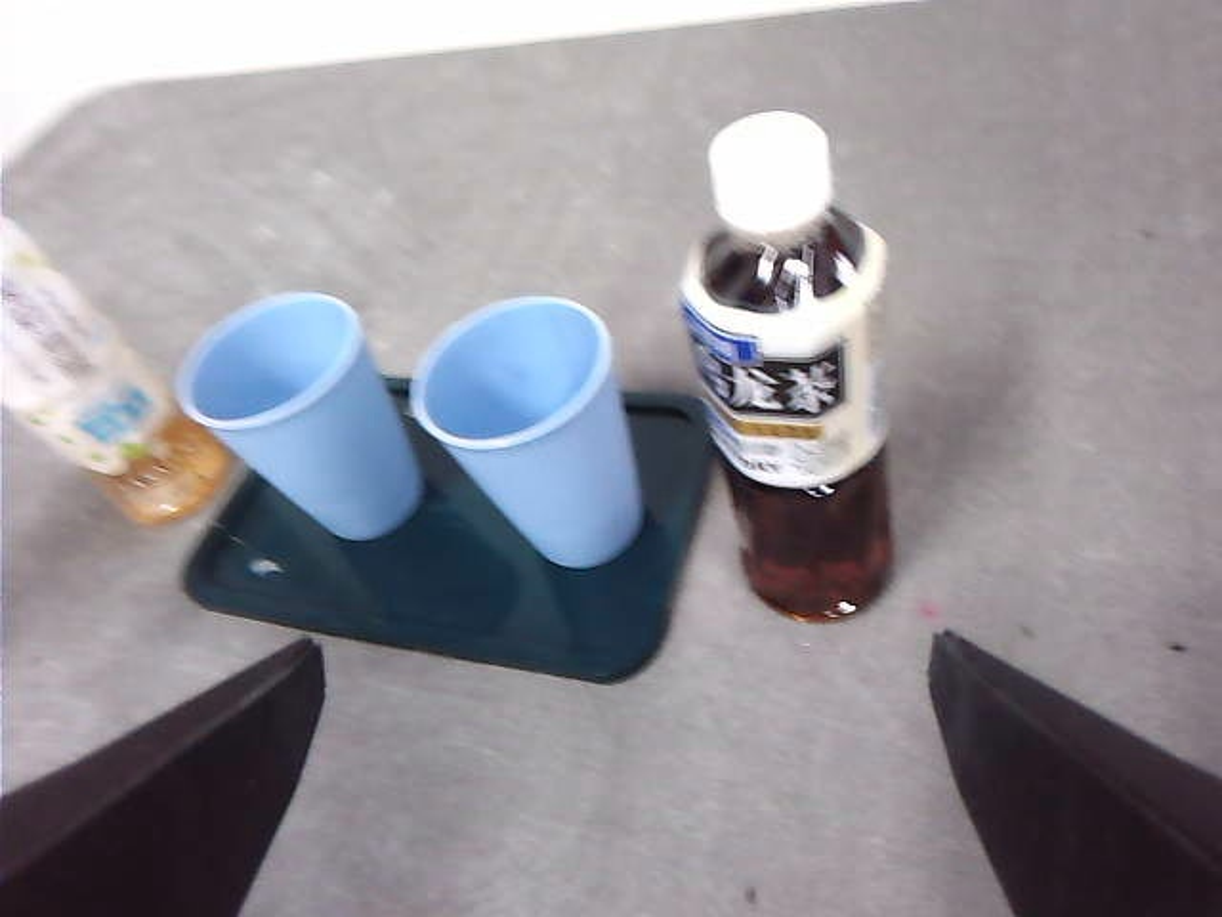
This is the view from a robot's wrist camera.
**I need the width of the dark bottle. Use cm.**
approx. 5.3 cm

**Tell me which of the dark bottle and the tray sits nearer to the lens.**
the dark bottle

